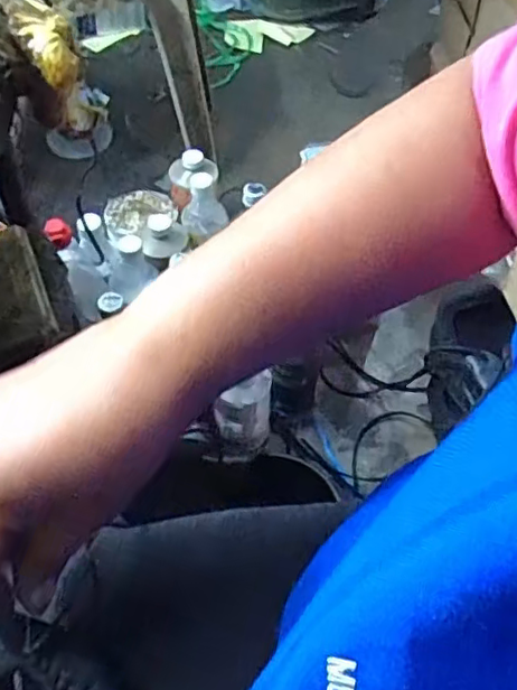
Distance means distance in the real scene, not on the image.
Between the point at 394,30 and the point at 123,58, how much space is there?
24.70 inches

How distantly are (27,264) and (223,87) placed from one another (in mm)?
853

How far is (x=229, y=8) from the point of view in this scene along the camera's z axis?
1453mm

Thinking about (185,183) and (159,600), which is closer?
(159,600)

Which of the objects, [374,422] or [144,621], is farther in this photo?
[374,422]

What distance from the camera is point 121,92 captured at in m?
1.324

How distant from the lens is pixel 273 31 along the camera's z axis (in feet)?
4.704

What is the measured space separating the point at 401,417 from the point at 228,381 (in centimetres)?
65.2

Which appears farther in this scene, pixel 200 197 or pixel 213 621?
pixel 200 197

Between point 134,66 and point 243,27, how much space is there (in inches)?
10.30

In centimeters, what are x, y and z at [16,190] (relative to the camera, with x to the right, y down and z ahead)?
(-23.9, -15.2, 64.9)

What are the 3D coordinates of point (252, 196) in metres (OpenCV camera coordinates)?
(-0.008, -0.198, 0.876)

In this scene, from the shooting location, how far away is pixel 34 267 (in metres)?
0.607

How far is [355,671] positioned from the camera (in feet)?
0.564

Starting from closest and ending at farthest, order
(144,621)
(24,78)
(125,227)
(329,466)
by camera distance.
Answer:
(144,621) → (24,78) → (329,466) → (125,227)

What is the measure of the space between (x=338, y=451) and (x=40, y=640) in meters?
0.593

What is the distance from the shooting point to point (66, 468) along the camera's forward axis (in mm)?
258

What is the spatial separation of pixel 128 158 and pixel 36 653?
1.014m

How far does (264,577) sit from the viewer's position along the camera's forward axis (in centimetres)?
35.3

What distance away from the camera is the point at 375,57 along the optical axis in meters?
1.423

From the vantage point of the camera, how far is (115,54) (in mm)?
1432

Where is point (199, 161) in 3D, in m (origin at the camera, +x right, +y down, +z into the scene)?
(-0.087, -0.271, 0.965)

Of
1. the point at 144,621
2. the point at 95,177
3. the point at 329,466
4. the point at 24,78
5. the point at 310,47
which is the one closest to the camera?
the point at 144,621
